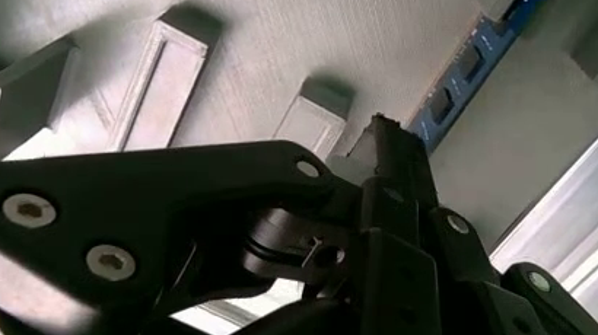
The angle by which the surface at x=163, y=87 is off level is 3°.
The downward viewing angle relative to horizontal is 60°.
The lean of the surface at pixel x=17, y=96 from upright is 2°.
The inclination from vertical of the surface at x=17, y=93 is 2°.
